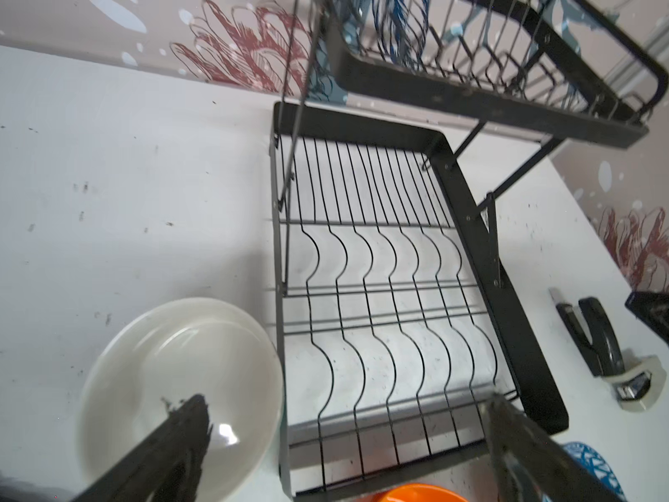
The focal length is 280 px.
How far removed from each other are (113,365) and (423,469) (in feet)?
0.856

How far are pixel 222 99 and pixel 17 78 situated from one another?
0.798 ft

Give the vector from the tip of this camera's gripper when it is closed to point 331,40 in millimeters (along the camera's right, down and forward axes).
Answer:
(-4, -158, 59)

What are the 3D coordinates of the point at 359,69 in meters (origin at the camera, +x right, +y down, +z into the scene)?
(0.013, -0.088, 0.145)

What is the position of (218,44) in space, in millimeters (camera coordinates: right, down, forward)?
(-189, -314, 461)

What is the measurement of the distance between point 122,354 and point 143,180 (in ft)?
0.799

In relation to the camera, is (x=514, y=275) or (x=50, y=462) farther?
(x=514, y=275)

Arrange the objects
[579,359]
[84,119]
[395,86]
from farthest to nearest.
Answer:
[579,359], [84,119], [395,86]

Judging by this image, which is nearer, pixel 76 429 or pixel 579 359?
pixel 76 429

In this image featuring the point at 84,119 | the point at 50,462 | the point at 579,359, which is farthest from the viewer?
the point at 579,359

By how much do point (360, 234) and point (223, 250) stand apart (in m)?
0.169

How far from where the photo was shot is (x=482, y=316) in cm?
38.8

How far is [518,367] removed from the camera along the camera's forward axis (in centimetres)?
33.8

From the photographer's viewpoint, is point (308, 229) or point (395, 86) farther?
point (308, 229)

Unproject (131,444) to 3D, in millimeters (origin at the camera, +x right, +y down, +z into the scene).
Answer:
(-136, 121, 197)

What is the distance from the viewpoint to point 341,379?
303 mm

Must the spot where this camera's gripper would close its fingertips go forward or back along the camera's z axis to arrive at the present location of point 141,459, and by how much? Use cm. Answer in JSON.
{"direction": "back", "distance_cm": 2.5}

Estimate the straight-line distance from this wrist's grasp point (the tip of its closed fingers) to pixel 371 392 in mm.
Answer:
232

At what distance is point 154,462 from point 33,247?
0.338 meters

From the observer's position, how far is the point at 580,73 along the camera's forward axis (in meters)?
0.260

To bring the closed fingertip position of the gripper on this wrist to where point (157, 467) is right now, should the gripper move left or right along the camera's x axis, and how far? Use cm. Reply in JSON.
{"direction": "left", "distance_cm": 4.7}

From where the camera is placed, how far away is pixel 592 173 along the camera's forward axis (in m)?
0.642

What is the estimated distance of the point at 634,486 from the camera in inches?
13.33

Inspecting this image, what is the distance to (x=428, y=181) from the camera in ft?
1.586

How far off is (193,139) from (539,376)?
1.713 ft

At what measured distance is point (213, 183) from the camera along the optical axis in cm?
37.8

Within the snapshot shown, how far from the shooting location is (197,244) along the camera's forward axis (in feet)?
1.097
